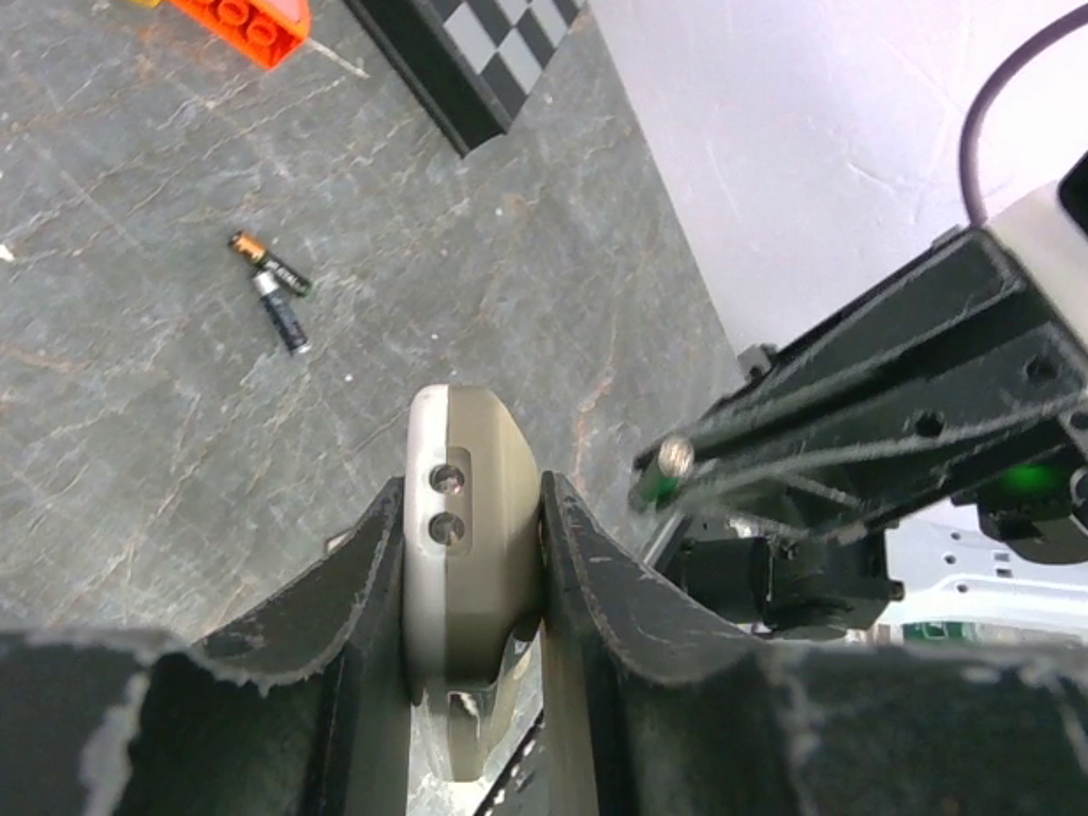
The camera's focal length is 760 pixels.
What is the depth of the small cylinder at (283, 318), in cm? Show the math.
Physical span ≈ 4.1 cm
Edge pixels: (259, 273), (301, 352)
Span in the image = √((301 - 259)² + (352 - 273)²) = 89 px
Distance = focal length × physical span / span in the image = 760 × 4.1 / 89 = 35.0 cm
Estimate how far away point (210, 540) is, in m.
0.313
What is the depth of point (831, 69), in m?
0.655
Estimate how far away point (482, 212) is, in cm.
50.0
